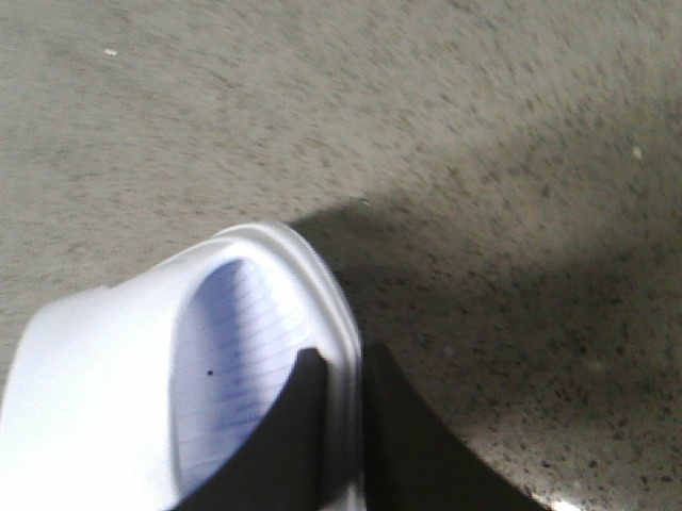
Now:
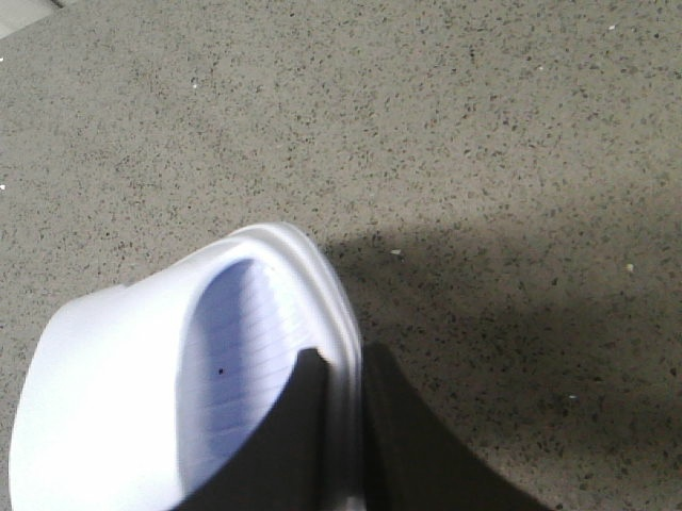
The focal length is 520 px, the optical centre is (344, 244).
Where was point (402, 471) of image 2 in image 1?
on the gripper
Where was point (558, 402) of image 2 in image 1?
[573, 339]
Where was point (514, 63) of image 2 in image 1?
out of view
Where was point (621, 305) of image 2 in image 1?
[635, 205]
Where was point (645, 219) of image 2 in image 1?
[650, 92]
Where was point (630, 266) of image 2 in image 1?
[639, 155]
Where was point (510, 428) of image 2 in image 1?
[520, 379]
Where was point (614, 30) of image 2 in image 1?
out of view
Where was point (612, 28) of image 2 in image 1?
out of view
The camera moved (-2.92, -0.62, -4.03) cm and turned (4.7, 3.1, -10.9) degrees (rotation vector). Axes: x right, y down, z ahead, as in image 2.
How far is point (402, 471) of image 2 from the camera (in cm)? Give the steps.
Same point in image 1: it moves with the camera, so can't triangulate
Estimated depth ≈ 7.0 cm
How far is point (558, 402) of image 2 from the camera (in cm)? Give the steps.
Same point in image 1: (573, 339)
Lens distortion: small
With the camera's turn undone = (573, 339) rotated by (-4.7, -3.1, 10.9) degrees = (519, 420)
Shift in x = 519 - 558 = -39 px
Pixels from centre = 519 - 344 = 175 px
Depth = (focal length × move right - pixels from centre × move ahead) / shift = (520 × (-2.92) - 175 × (-4.03)) / (-39) = (-1518.4 - (-705.25)) / (-39) = -813.15 / (-39) = 20.8 cm
